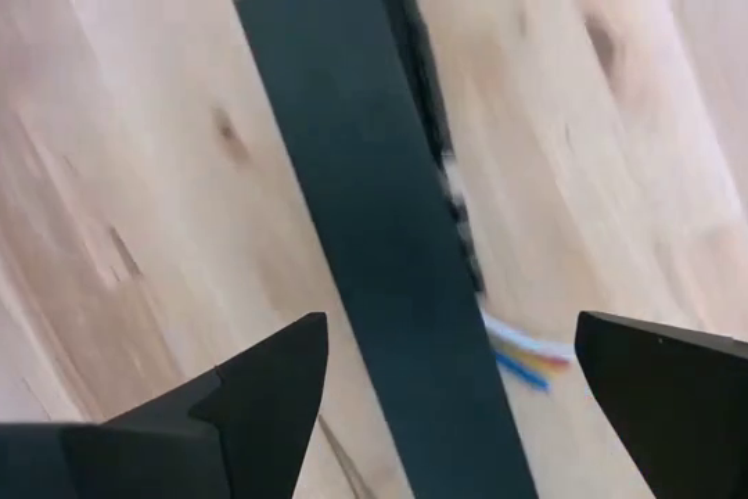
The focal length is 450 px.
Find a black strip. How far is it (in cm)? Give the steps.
Location: (322, 42)
Edge pixels: (332, 267), (454, 227)
Size in the image = √((454 - 332)² + (267 - 227)²) = 128 px
True size ≈ 6.2 cm
Distance = focal length × true size / size in the image = 450 × 6.2 / 128 = 21.8 cm
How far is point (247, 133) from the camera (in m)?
0.21
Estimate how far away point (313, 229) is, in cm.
21.9
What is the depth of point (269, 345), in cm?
8.5
